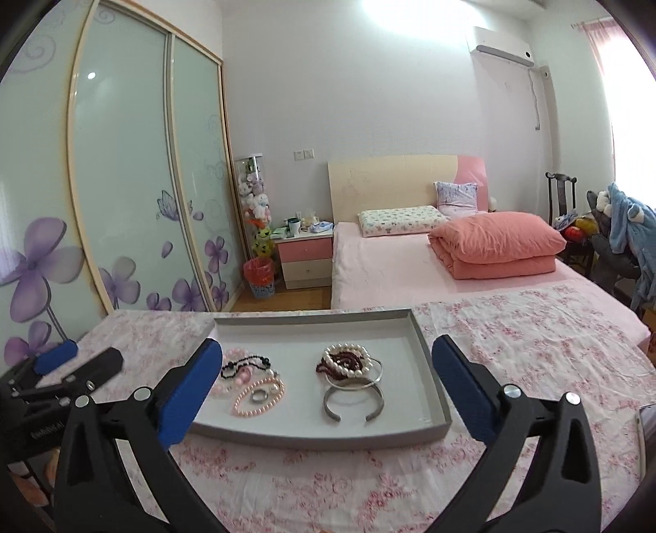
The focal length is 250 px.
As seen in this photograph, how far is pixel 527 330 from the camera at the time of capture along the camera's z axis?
30.0 centimetres

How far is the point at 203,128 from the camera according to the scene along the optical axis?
1.590 meters

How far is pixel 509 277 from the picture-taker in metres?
1.011

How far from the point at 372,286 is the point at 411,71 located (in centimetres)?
201.2

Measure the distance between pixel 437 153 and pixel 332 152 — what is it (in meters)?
0.954

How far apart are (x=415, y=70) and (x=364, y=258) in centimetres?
184.4

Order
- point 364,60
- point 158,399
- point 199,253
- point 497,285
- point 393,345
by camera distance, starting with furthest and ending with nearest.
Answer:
point 364,60 > point 199,253 > point 497,285 > point 393,345 > point 158,399

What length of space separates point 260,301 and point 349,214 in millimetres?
1052

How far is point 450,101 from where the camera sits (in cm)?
176.6

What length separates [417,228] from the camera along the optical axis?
1716 mm

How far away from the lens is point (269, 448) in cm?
20.5

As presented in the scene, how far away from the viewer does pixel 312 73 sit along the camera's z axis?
176.0 cm

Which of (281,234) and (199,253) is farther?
(281,234)

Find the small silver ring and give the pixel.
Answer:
(259,395)

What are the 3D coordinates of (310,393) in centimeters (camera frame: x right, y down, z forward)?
(-2.0, 15.2, 27.4)

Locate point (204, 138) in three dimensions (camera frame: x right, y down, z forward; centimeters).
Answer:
(-95.2, -99.3, 161.9)

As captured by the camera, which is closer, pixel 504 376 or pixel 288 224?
pixel 504 376

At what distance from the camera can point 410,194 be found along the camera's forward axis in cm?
205.2
